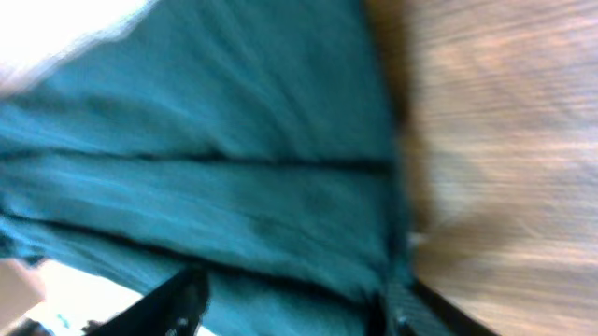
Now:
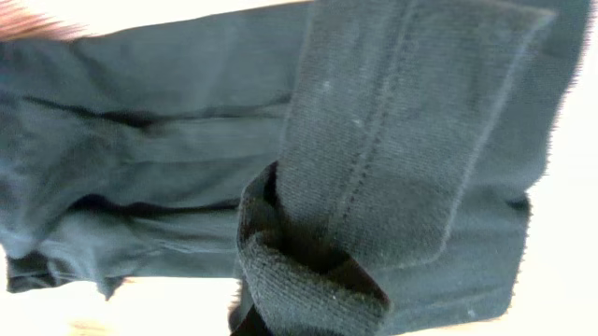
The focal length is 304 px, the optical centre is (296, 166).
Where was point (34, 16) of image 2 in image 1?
out of view
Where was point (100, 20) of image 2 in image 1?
out of view
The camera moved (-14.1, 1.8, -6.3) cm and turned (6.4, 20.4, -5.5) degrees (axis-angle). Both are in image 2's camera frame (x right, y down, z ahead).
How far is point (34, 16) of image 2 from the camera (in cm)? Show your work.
Match in image 1: out of view, so can't triangulate
Depth ≈ 18.2 cm
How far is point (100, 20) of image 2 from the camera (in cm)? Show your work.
Match in image 1: out of view, so can't triangulate
Depth ≈ 17.3 cm
